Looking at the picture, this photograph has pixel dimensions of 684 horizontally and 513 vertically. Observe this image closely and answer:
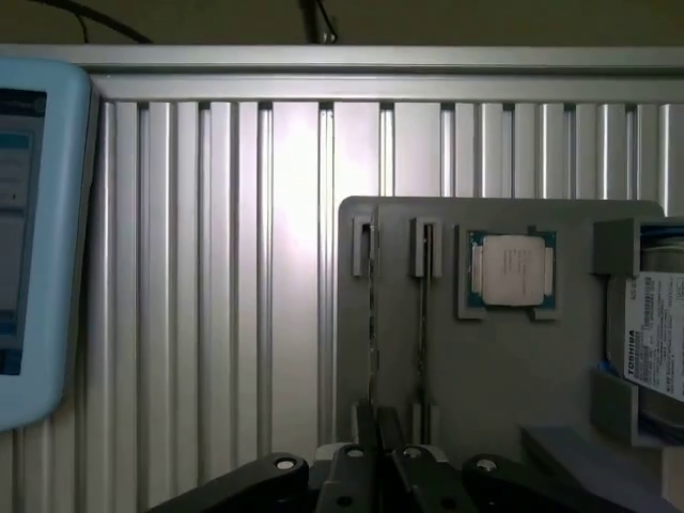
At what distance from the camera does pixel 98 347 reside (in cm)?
27.2

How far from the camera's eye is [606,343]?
26.3cm

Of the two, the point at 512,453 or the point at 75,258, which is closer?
the point at 75,258

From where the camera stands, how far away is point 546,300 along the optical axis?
25.5 cm

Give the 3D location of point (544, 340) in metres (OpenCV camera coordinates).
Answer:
(0.129, 0.050, 0.265)

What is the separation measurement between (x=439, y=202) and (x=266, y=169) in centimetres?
11.4

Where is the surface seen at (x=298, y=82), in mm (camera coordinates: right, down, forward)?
(-28, -117, 274)

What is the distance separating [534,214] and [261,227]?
17.5 cm

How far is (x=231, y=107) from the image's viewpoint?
0.896 ft

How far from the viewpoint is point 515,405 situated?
0.265m

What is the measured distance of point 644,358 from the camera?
22.4 centimetres

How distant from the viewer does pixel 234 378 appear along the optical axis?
275mm

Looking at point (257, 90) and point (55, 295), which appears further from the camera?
point (257, 90)

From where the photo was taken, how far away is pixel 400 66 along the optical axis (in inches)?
10.72

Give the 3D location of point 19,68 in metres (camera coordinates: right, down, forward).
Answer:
(-0.186, -0.111, 0.241)

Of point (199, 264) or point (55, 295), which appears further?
point (199, 264)

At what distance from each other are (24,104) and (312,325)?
21.5 centimetres

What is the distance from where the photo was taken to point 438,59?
0.891 feet

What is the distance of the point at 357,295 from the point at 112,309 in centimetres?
16.0

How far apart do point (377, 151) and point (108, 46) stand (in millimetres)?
190

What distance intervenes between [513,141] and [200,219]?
212 millimetres
